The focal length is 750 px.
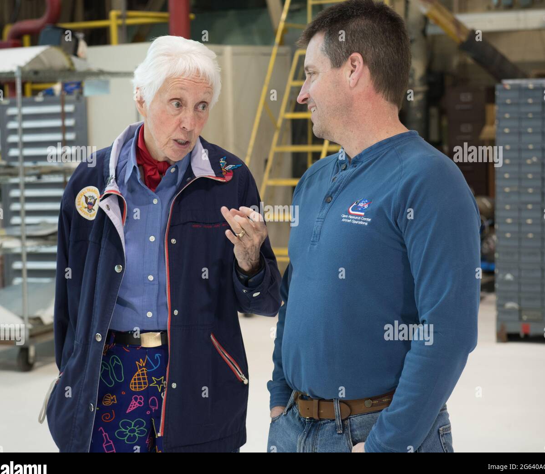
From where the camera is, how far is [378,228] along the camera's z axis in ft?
5.35

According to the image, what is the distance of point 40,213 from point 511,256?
13.6ft

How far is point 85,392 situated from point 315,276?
0.75m

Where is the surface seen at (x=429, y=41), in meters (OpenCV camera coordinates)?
(2.44, -3.02, 11.59)

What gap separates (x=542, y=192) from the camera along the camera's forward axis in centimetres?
628

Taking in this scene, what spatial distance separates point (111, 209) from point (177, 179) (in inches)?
8.4

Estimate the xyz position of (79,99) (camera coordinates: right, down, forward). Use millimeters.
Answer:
(-1828, -1300, 7083)

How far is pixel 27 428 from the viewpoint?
181 inches

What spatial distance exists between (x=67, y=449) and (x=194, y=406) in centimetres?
37

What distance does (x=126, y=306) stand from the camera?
2081 mm

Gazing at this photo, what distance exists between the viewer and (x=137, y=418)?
82.2 inches

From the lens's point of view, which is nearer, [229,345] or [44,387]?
[229,345]

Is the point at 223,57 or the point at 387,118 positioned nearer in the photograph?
the point at 387,118

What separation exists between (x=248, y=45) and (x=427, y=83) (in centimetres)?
273

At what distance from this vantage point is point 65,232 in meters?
2.20

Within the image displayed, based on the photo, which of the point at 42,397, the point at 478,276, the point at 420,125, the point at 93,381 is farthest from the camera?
the point at 420,125

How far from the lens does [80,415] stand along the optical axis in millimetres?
2049

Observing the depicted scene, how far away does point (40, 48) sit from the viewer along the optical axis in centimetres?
586

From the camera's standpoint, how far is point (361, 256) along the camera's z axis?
64.8 inches

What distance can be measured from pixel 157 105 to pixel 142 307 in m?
0.57

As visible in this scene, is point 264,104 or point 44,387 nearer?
point 44,387

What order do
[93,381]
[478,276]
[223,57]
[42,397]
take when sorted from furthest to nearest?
[223,57], [42,397], [93,381], [478,276]

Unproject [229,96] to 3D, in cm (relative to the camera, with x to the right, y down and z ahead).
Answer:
(-48, -156, 828)
